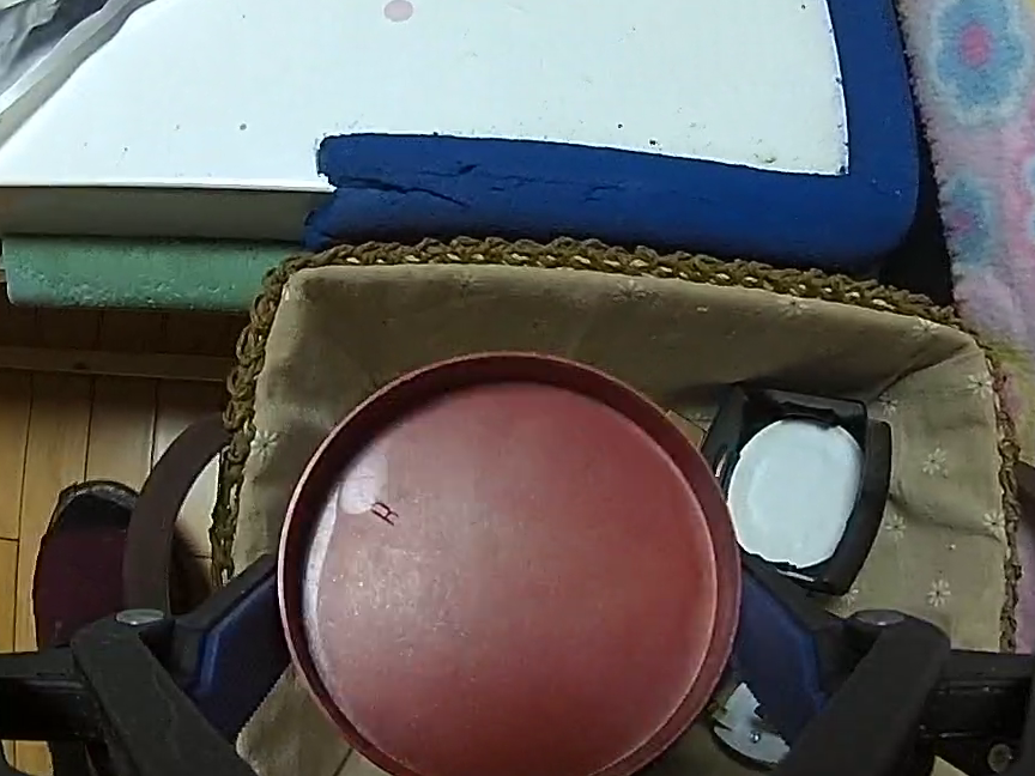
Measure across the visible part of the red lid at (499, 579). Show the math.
Actual size ≈ 7.1 cm
Edges: (279, 579), (739, 579)
Size in pixels = 739 − 279 = 460 px
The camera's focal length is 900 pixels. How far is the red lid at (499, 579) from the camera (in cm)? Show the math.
Distance = focal length × actual size ÷ size in pixels = 900 × 7.1 ÷ 460 = 13.9 cm
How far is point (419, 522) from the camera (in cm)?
13.6
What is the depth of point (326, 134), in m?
0.288
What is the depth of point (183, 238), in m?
0.315
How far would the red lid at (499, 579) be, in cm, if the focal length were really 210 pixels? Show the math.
Distance = focal length × actual size ÷ size in pixels = 210 × 7.1 ÷ 460 = 3.2 cm
